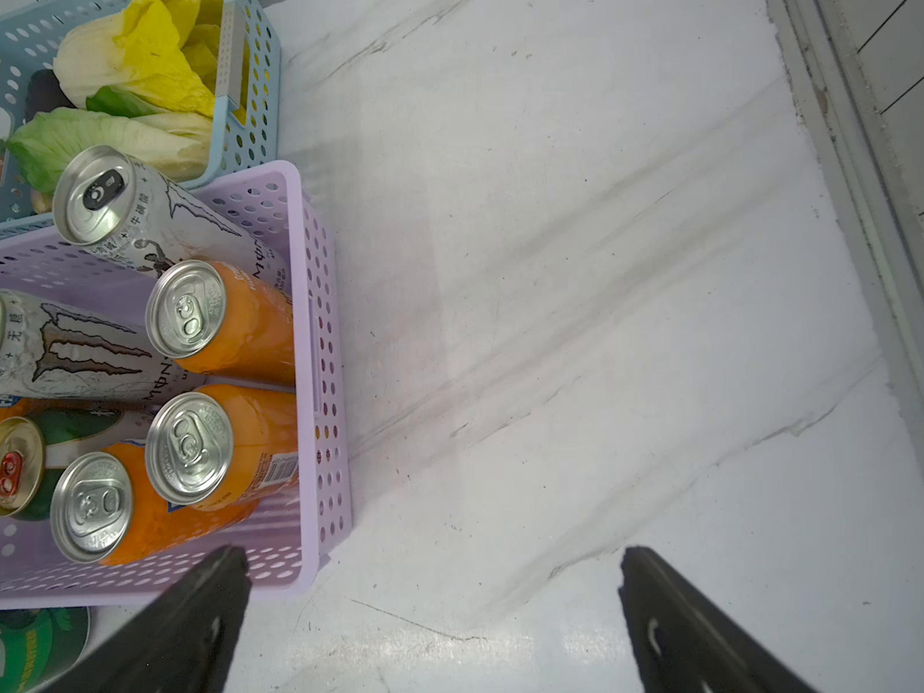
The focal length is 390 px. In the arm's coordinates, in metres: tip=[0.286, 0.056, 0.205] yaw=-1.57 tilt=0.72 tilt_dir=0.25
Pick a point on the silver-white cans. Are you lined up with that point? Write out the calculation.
Silver-white cans: pixel (74, 354)
Spot straight below the gripper: (493, 488)
Error right in the picture ≈ -0.242 m
Error up in the picture ≈ 0.075 m
Picture right, in the arm's axes = (cos(yaw), sin(yaw)) = (cos(-1.57), sin(-1.57)) = (0.001, -1.000)
Picture up, in the arm's axes = (-sin(yaw), cos(yaw)) = (1.000, 0.001)
Move = error right × picture right + error up × picture up = -0.242 × (0.001, -1.000) + 0.075 × (1.000, 0.001) = (0.075, 0.242) m
New position = tip + move = (0.286, 0.056) + (0.075, 0.242) = (0.361, 0.298) m
Distance to move = √(0.075² + 0.242²) = 0.253 m
Lined up (within 0.02 m)? 0.253 ≥ 0.02, so no
